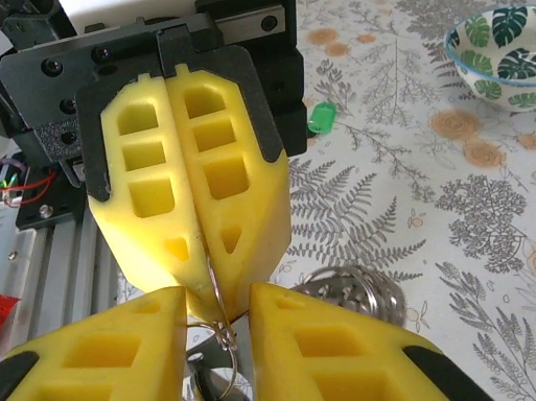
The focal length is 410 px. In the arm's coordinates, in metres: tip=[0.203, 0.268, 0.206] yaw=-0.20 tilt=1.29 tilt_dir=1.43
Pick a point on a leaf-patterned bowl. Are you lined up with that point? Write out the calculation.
Leaf-patterned bowl: at (496, 46)
Spot straight below the gripper: (218, 305)
Error right in the image ~ 0.248 m
Error up in the image ~ 0.307 m
Image right, in the arm's axes = (cos(yaw), sin(yaw)) = (cos(-0.20), sin(-0.20)) = (0.980, -0.199)
Image up, in the arm's axes = (-sin(yaw), cos(yaw)) = (0.199, 0.980)
Move = error right * image right + error up * image up = 0.248 * (0.980, -0.199) + 0.307 * (0.199, 0.980) = (0.304, 0.252) m
New position = tip + move = (0.203, 0.268) + (0.304, 0.252) = (0.507, 0.520) m
Length of the move = sqrt(0.304**2 + 0.252**2) = 0.395 m
Lined up (within 0.02 m)? 0.395 >= 0.02, so no
